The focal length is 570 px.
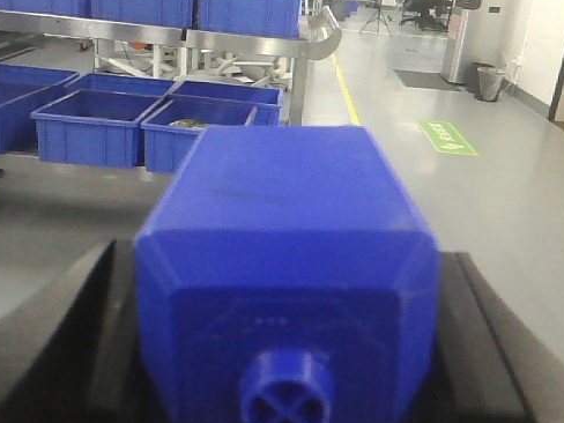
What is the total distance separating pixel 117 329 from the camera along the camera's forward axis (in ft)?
0.291

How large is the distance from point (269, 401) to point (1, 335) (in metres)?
0.036

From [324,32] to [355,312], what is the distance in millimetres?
2014

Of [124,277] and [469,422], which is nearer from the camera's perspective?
[469,422]

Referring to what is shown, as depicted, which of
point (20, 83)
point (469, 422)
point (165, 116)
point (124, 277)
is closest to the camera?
point (469, 422)

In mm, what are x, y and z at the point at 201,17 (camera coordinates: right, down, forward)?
(-263, -632, 1811)

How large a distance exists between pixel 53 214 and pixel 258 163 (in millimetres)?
2443

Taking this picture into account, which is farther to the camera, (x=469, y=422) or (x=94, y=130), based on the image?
(x=94, y=130)

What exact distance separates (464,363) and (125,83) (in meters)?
2.508

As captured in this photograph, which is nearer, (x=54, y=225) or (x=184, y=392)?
(x=184, y=392)

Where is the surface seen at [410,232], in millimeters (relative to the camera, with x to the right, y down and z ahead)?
(18, 3, 79)

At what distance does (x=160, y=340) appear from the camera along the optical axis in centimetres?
7.9

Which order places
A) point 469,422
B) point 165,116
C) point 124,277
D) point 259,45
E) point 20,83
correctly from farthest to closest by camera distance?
point 20,83
point 165,116
point 259,45
point 124,277
point 469,422

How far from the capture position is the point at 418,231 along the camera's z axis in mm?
80

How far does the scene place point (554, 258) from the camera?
2.432 meters

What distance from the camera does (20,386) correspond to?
67 mm

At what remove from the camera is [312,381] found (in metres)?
0.075

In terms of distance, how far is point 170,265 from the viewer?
0.075 metres

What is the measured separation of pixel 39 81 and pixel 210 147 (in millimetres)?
2506

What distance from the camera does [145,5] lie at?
1.795 metres

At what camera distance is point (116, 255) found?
0.102 m

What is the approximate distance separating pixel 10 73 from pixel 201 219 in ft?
8.575

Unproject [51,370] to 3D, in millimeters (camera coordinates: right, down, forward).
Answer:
(-30, 20, 75)
